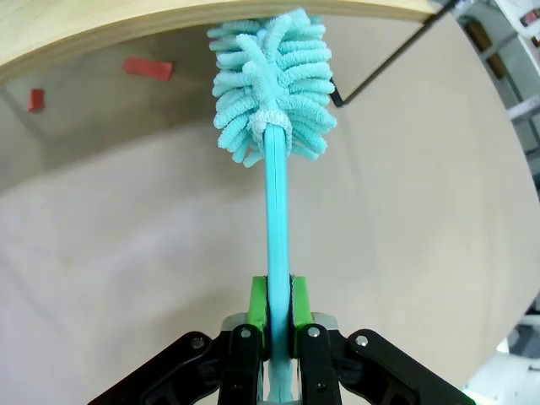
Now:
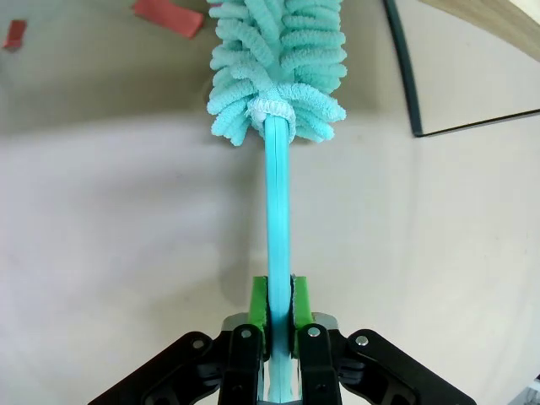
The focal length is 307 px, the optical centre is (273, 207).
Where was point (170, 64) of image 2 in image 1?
[157, 99]
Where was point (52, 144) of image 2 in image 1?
[86, 167]
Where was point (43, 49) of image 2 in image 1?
[62, 106]
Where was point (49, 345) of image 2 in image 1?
[103, 324]
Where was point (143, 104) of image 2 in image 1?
[147, 128]
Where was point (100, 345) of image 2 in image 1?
[147, 309]
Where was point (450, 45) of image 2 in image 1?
[352, 37]
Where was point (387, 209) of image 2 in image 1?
[333, 160]
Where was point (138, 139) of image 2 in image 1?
[149, 151]
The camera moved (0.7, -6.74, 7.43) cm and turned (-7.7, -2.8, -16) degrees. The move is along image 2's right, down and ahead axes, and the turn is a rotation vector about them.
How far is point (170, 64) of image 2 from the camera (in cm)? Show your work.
Same point in image 1: (157, 99)
Lens distortion: too large to triangulate
Estimated depth ≈ 17.1 cm
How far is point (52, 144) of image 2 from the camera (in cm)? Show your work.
Same point in image 1: (86, 167)
Lens distortion: too large to triangulate
Estimated depth ≈ 15.2 cm
